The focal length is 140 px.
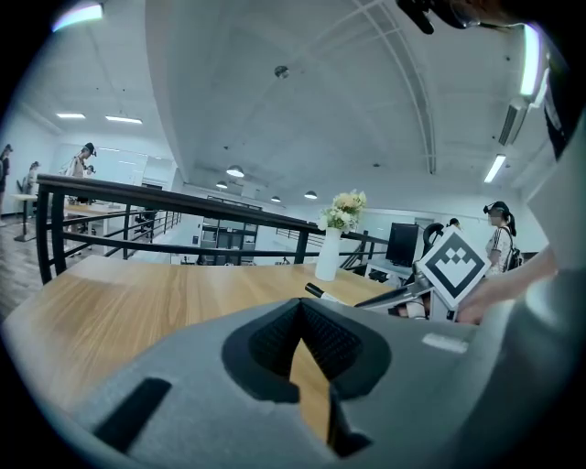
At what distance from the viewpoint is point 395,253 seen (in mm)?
1439

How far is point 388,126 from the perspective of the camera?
89.13 inches

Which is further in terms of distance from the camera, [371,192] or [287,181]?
[287,181]

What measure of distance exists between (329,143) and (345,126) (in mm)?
721

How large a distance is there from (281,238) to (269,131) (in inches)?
205.44

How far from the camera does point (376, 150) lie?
312.7 cm

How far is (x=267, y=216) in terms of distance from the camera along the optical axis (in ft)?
2.449

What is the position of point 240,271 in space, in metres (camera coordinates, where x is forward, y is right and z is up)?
(0.513, -0.226, -0.160)

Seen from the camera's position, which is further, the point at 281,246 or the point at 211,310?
the point at 281,246

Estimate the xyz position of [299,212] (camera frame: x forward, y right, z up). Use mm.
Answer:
(6636, 119, 892)

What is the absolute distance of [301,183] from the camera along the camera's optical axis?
5.933 meters

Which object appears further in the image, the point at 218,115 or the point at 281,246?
the point at 281,246

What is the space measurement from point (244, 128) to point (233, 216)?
3.556 m

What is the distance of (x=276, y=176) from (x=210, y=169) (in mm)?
2772

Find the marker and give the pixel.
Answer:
(320, 292)

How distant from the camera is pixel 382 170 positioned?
3.912 m

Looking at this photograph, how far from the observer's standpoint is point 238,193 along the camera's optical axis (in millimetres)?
6075

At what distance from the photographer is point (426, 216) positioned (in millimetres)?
3439
